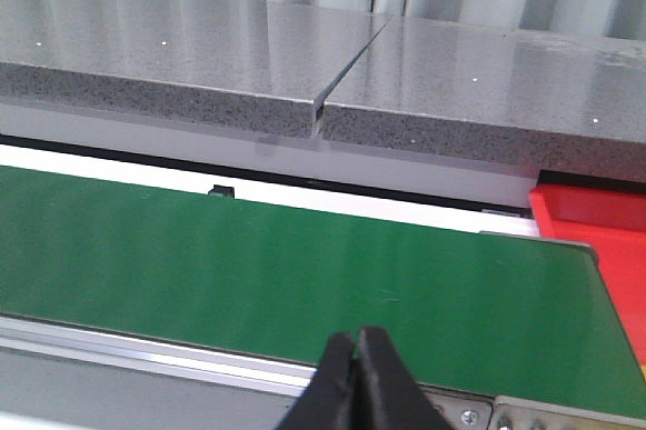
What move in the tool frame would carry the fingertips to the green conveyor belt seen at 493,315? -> right by 72 mm, then down by 81 mm, then forward by 165 mm
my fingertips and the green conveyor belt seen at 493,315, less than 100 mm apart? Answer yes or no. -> no
